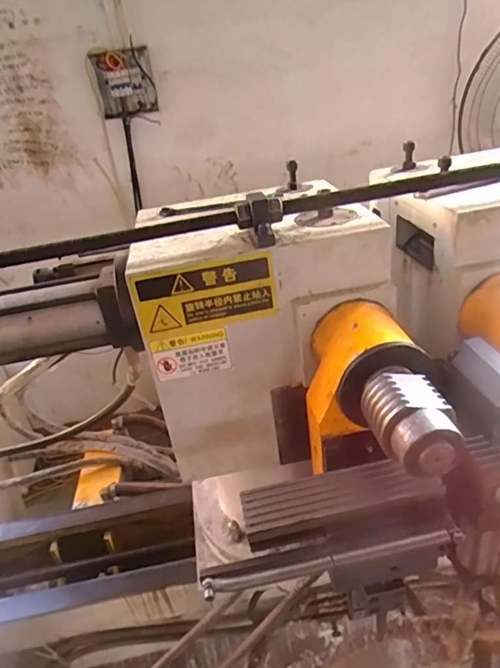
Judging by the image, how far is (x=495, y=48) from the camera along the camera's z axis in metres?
1.609

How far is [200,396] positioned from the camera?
757 mm

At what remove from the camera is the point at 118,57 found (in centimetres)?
151.2

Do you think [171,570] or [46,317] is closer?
[46,317]

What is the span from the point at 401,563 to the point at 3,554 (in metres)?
1.035

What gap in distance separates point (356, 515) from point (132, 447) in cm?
106.2

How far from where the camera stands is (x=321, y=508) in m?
0.593

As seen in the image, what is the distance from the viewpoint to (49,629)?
104.1 centimetres

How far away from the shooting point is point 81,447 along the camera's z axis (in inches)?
60.24

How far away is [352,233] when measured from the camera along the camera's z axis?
66.6cm

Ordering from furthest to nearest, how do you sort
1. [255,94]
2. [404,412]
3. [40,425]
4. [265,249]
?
[255,94] > [40,425] > [265,249] > [404,412]

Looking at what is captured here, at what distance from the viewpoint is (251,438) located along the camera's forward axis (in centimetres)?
80.7

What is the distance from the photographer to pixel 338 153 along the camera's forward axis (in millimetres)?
1844

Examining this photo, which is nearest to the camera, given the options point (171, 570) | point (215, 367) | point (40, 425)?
point (215, 367)

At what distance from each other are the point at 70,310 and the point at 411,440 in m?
0.507

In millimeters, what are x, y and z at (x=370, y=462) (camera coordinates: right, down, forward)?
(159, 169, 630)

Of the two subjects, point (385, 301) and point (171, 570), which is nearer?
point (385, 301)

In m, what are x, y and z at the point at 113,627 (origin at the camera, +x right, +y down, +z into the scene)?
(-0.308, 0.658, 1.074)

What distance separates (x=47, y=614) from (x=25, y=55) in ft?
5.001

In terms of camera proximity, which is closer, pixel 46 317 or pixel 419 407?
pixel 419 407

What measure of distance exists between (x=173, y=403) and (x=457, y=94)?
1696mm

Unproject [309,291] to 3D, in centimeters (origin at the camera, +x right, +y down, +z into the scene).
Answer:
(8.6, -6.2, 69.3)

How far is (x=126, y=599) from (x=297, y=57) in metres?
1.759
